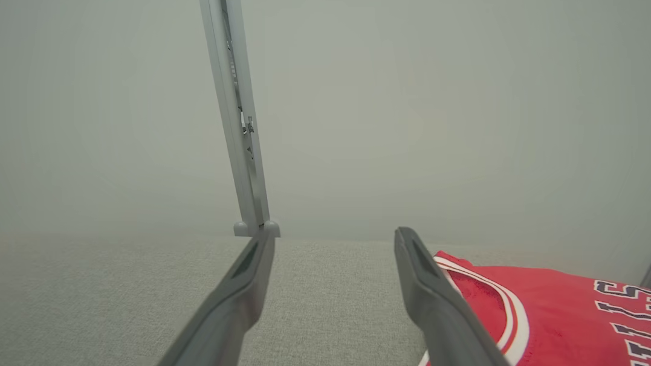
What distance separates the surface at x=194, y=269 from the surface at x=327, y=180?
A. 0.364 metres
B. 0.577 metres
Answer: A.
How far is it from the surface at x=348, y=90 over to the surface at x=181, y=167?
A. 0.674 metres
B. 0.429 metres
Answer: B.
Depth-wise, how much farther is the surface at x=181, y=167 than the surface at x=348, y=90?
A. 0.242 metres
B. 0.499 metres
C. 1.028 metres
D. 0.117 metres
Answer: D.
